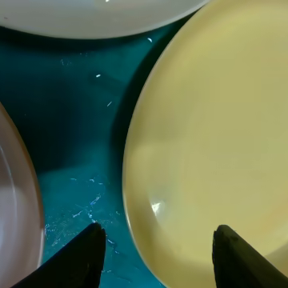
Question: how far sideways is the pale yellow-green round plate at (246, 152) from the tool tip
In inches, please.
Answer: Something like 2 inches right.

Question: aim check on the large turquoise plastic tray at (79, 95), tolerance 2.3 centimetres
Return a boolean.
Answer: False

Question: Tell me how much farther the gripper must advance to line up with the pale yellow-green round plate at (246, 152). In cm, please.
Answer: Roughly 7 centimetres ahead of the tips.

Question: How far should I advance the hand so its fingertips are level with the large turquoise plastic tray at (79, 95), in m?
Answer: Close to 0.04 metres.

